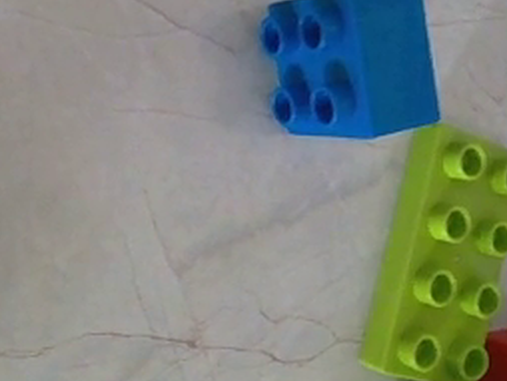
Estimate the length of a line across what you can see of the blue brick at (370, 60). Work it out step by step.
Actual size ≈ 3.4 cm
Endpoints: (276, 77), (429, 50)
Apparent size = √((429 − 276)² + (77 − 50)²) = 155 px
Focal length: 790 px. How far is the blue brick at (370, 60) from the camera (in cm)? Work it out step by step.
Distance from the camera = focal length × actual size / apparent size = 790 × 3.4 / 155 = 17.3 cm
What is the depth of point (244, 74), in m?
0.183
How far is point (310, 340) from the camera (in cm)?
19.2
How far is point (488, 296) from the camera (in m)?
0.199
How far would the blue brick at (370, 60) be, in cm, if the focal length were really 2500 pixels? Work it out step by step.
Distance from the camera = focal length × actual size / apparent size = 2500 × 3.4 / 155 = 54.8 cm
